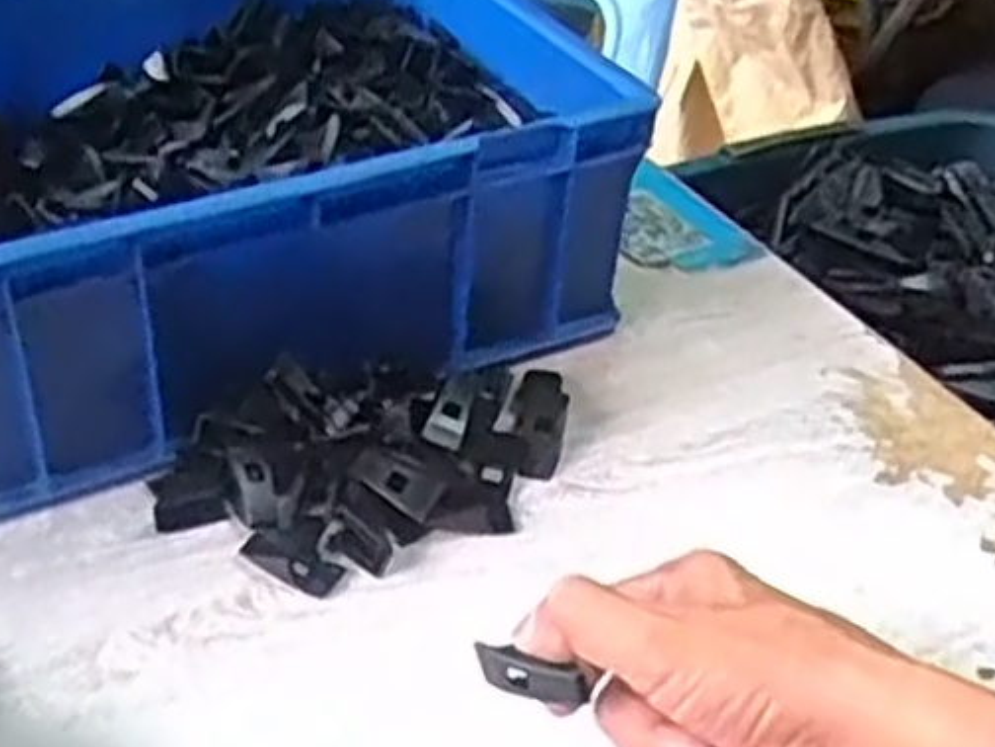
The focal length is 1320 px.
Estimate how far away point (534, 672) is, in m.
0.426
